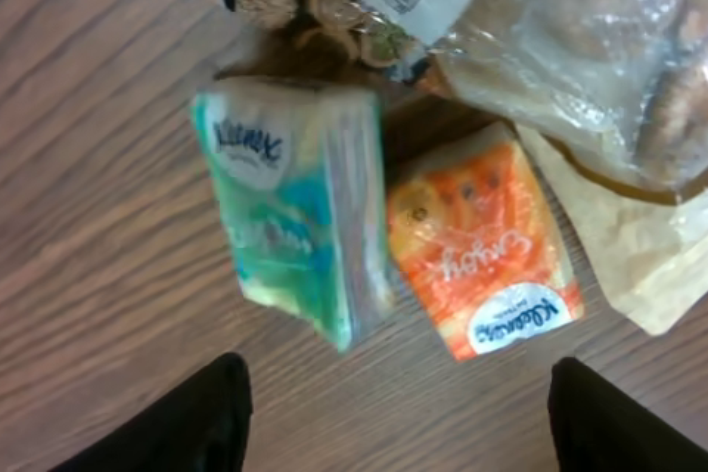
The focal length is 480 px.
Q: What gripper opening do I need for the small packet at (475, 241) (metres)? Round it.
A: 0.05
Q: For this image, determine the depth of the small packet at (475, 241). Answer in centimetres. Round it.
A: 16
